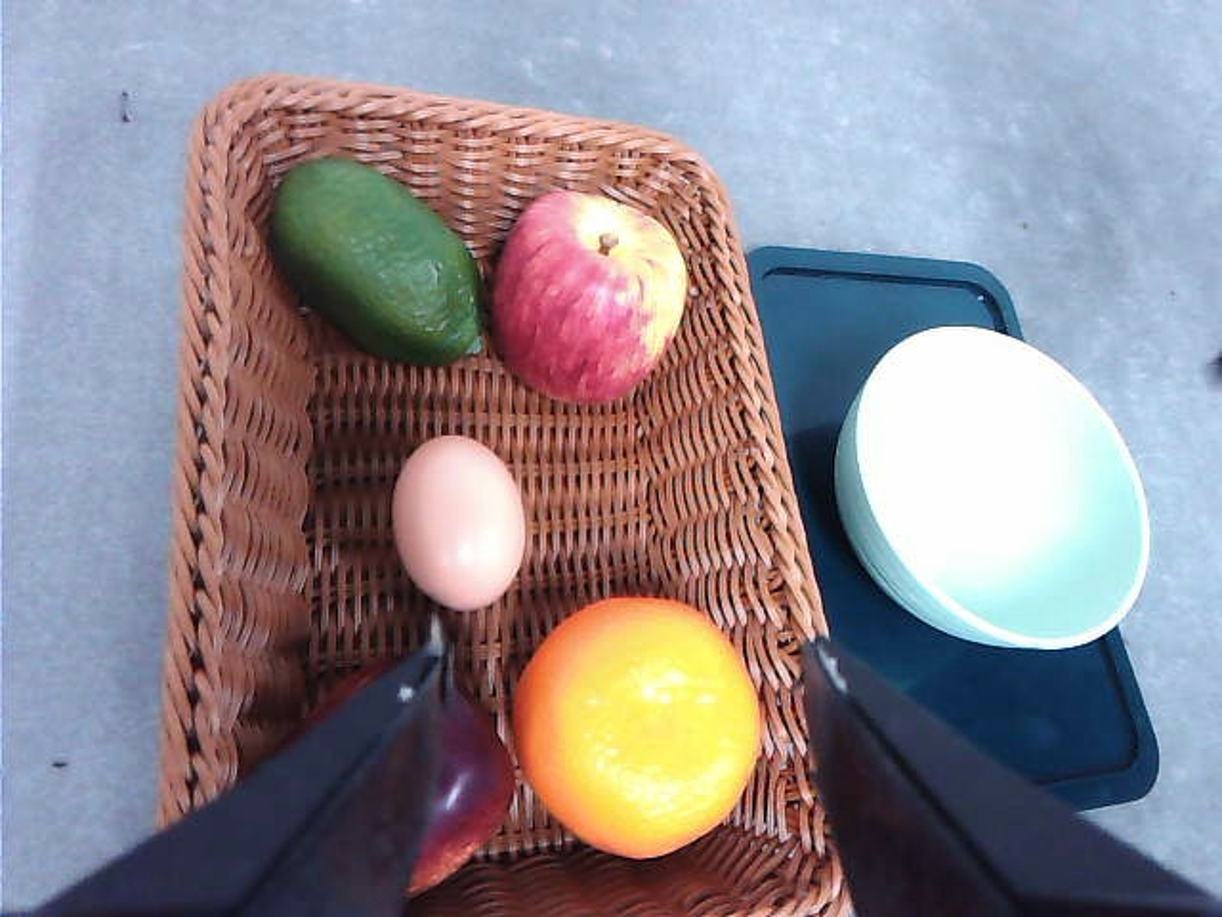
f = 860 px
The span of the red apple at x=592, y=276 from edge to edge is 6.7 cm.
